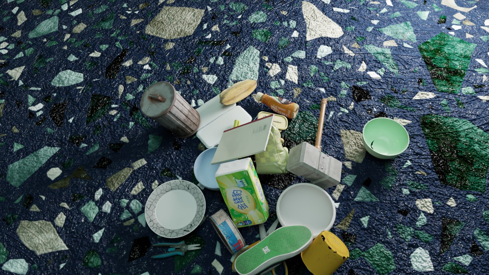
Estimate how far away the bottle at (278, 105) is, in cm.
131.0
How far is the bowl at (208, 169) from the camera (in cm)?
116.2
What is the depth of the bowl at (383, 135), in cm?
119.0
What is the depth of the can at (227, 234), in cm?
102.4
